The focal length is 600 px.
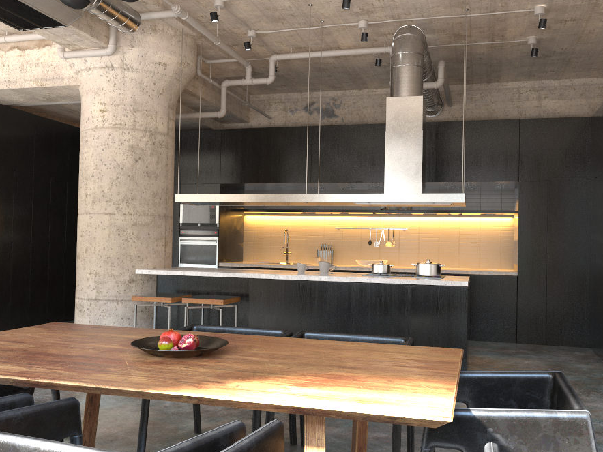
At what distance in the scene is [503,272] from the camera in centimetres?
816

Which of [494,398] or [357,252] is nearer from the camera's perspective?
[494,398]

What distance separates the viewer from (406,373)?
93.8 inches

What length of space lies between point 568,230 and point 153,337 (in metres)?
6.58

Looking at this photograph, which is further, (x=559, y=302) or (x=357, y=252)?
(x=357, y=252)

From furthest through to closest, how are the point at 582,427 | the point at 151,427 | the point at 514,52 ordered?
the point at 514,52 → the point at 151,427 → the point at 582,427

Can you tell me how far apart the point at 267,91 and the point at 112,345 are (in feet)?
25.4

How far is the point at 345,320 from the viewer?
233 inches

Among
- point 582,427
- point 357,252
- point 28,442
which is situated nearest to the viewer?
point 28,442

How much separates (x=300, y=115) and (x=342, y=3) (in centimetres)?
380

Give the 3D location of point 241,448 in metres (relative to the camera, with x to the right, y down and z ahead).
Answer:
(-0.16, 0.59, 1.60)

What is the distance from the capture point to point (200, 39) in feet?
23.5

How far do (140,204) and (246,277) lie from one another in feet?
5.09

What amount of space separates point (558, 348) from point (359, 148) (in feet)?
12.4

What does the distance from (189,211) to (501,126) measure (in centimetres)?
479

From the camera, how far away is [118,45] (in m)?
6.51

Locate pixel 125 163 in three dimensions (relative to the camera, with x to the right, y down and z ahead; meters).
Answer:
(-1.94, -0.69, 6.72)

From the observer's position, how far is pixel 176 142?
9593mm

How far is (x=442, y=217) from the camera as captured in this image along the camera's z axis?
30.7 feet

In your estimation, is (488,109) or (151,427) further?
(488,109)

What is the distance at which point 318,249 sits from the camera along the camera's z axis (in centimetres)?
992

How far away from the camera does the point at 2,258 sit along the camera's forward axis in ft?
26.3

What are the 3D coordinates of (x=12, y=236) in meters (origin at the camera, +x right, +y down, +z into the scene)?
(-3.90, 0.15, 8.21)
